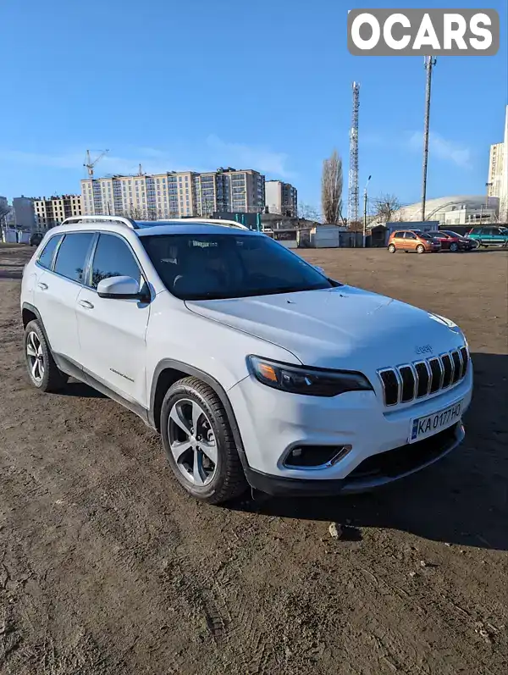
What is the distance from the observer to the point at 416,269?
67.7ft

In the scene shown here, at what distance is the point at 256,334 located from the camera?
2.66 meters

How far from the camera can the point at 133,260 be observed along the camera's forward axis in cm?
367

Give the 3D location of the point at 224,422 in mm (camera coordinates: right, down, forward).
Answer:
(-159, 461, 2680)

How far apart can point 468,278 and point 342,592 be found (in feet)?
53.4

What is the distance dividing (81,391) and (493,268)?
19.8m

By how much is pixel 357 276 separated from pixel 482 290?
16.8ft

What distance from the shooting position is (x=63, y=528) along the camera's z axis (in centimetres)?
278

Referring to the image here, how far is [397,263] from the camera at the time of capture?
24656 mm

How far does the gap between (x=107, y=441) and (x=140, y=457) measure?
43 centimetres

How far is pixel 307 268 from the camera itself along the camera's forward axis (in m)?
4.27

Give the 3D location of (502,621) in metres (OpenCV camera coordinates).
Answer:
(1.08, 1.23, 2.13)

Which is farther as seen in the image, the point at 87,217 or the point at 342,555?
the point at 87,217

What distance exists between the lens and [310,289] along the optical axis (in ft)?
12.6

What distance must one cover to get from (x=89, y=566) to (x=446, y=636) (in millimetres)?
1688

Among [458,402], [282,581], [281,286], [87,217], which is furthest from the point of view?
[87,217]

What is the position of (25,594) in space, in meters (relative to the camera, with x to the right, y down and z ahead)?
(-1.05, 1.19, 2.27)

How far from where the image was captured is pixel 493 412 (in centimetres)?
449

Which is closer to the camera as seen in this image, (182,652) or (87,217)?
(182,652)

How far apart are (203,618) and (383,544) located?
1054 millimetres

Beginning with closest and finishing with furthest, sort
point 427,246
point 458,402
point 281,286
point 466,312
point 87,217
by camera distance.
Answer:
point 458,402
point 281,286
point 87,217
point 466,312
point 427,246

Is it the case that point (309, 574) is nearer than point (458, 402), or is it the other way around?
point (309, 574)

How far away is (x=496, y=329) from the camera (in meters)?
8.10
